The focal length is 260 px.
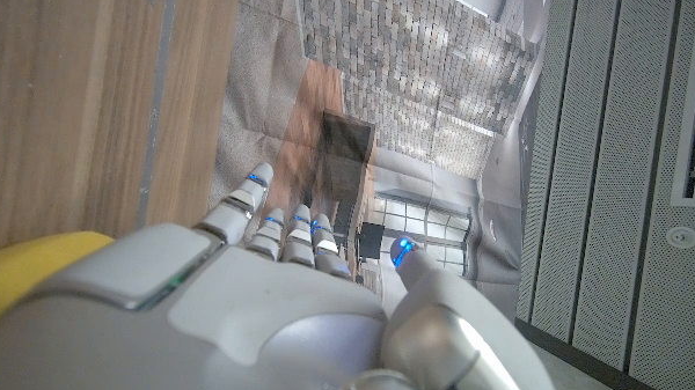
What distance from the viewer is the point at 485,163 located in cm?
70.7

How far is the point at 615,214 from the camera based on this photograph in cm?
112.5

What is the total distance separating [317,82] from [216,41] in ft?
0.717

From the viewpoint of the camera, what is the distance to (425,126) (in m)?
0.647

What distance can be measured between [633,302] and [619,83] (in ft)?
2.960

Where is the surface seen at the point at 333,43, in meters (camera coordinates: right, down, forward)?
(-0.031, -0.306, 0.569)

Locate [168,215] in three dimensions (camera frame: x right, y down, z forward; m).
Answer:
(-0.203, 0.022, 0.293)

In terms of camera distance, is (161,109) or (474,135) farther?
(474,135)

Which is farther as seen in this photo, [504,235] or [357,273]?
[504,235]

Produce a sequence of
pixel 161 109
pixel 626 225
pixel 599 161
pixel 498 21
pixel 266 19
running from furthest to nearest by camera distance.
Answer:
1. pixel 599 161
2. pixel 626 225
3. pixel 498 21
4. pixel 266 19
5. pixel 161 109

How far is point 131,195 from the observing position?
0.208m

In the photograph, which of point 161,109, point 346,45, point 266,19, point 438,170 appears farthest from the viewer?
point 438,170

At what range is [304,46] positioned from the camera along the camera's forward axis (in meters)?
0.548

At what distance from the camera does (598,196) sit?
1196mm

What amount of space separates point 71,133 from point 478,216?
75.0cm

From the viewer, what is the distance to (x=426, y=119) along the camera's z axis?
0.648 meters

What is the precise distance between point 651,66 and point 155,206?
1.777 meters

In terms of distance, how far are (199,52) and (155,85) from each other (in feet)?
0.396

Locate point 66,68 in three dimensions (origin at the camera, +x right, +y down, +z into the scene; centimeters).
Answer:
(-14.1, -5.9, 13.2)

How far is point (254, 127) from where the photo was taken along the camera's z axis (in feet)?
1.708

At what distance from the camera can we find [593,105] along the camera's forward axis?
127.2 cm

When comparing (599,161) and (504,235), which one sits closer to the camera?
(504,235)

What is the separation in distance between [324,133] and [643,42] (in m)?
1.549
